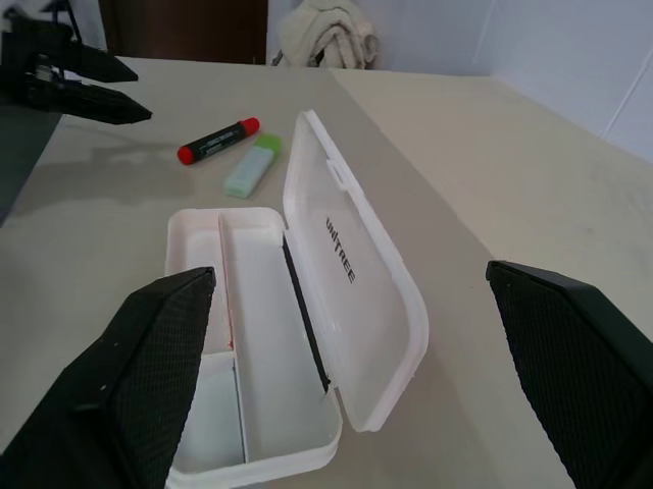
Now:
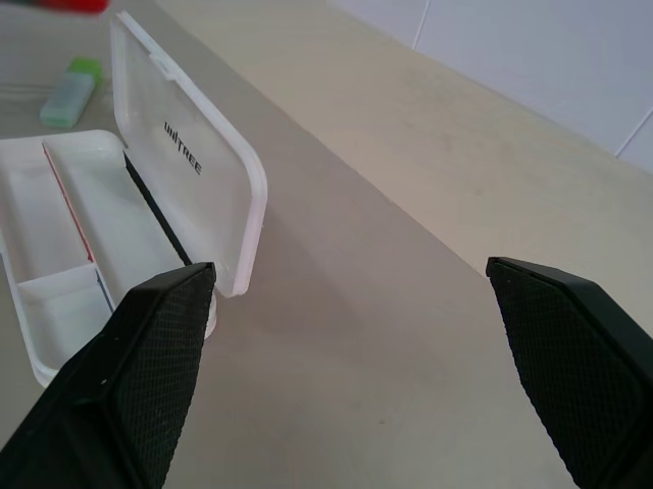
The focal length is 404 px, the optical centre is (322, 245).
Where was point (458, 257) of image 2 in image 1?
out of view
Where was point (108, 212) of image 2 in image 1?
[258, 294]
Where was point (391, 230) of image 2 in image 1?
hidden
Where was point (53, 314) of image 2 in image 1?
hidden
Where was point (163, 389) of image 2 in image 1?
on the gripper
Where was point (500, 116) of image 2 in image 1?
out of view
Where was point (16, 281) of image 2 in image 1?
hidden
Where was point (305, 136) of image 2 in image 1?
[467, 233]
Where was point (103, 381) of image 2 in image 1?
on the gripper
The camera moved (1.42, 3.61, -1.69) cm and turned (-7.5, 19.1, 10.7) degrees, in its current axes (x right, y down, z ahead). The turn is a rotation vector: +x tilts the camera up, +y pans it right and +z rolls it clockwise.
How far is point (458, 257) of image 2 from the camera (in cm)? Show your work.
Match in image 1: out of view, so can't triangulate
Depth by eye ≈ 29.8 cm
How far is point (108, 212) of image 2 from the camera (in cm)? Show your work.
Match in image 1: (258, 294)
Lens distortion: small
Corrected for the turn = (258, 294) rotated by (7.5, -19.1, -10.7) degrees = (115, 269)
Disparity in y = 269 − 212 = 57 px
Pixels from centre = 269 − 245 = 24 px
Depth = (focal length × move down − pixels from centre × move ahead) ÷ disparity = (404 × 3.61 − 24 × (-1.69)) ÷ 57 = (1458.44 − (-40.56)) ÷ 57 = 1499 ÷ 57 = 26.3 cm
